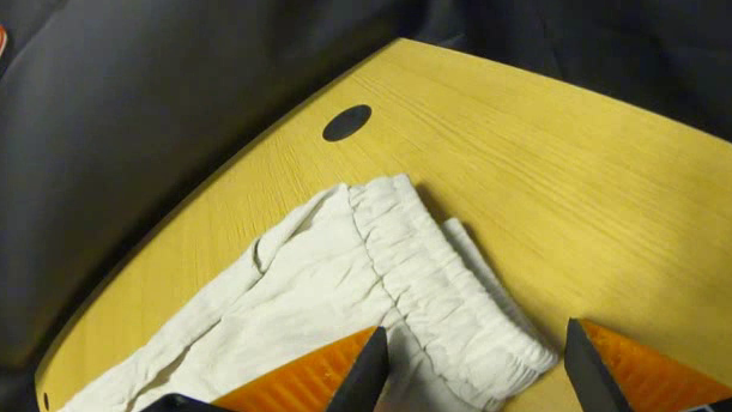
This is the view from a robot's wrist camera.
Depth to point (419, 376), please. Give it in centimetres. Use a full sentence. Point (419, 376) is at a depth of 13.2 cm.
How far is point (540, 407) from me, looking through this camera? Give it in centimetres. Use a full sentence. From where the picture was taken, point (540, 407) is about 11.4 cm away.
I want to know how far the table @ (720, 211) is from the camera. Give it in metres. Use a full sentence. Measured from the camera, the table @ (720, 211) is 0.117 m away.
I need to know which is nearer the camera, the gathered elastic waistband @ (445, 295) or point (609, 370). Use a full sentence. Between the gathered elastic waistband @ (445, 295) and point (609, 370), the one more in the foreground is point (609, 370).
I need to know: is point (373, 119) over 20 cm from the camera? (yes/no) yes
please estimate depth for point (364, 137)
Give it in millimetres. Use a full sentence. Point (364, 137) appears at a camera distance of 303 mm.
